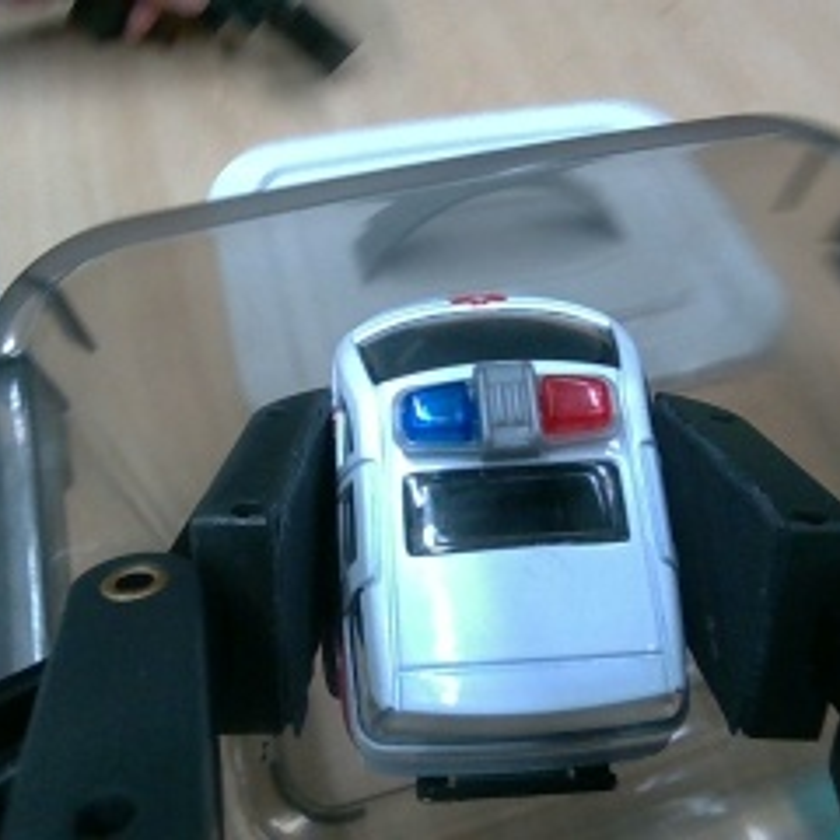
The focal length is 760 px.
**Question:** Before I do anything, I need to know how wide the toy police car is. In cm, please. A rough figure will do. Return JSON.
**Answer:** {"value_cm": 4}

**Question:** The toy police car — real length? In cm, please. A rough figure will do. Return JSON.
**Answer:** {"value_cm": 6}

**Question:** Depth of the toy police car from the viewer? In cm, please. A rough figure will do. Return JSON.
**Answer:** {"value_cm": 8}

